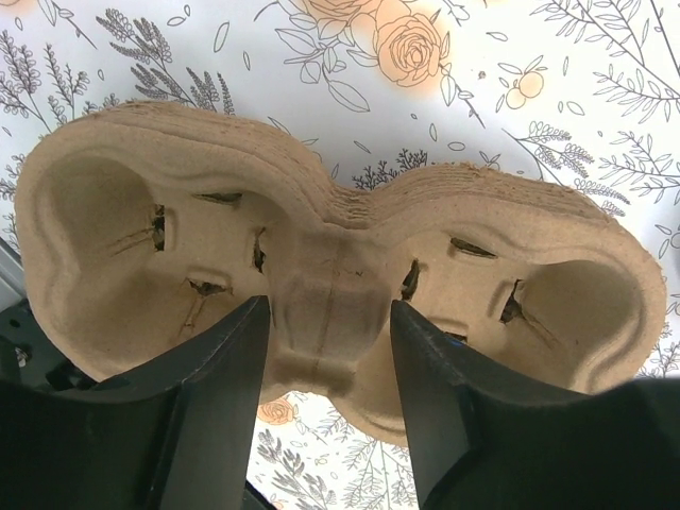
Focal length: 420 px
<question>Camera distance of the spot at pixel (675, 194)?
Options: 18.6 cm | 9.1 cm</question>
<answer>18.6 cm</answer>
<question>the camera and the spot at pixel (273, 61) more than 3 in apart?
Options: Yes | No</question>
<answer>Yes</answer>
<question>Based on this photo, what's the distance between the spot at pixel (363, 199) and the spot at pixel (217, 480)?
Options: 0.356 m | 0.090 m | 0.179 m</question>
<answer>0.090 m</answer>
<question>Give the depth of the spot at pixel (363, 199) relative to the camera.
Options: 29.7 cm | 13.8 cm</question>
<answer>13.8 cm</answer>
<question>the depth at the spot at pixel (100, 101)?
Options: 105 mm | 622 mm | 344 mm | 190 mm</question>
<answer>190 mm</answer>
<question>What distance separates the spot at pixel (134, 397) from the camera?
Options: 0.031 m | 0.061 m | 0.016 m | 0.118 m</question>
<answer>0.061 m</answer>
